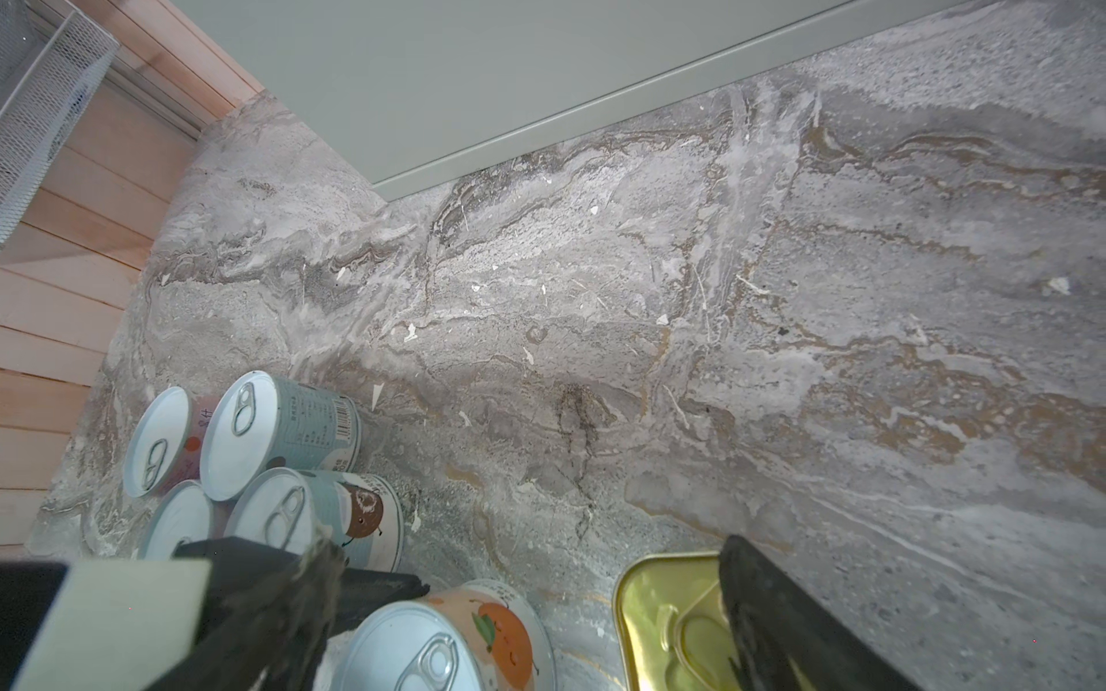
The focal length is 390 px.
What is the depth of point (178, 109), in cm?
69.1
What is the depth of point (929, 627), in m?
0.133
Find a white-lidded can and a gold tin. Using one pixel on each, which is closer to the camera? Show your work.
White-lidded can: pixel (294, 507), depth: about 20.0 cm
Gold tin: pixel (666, 603), depth: about 12.8 cm
Compare the depths: 12.8 < 20.0
Closer: gold tin
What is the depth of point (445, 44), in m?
0.228
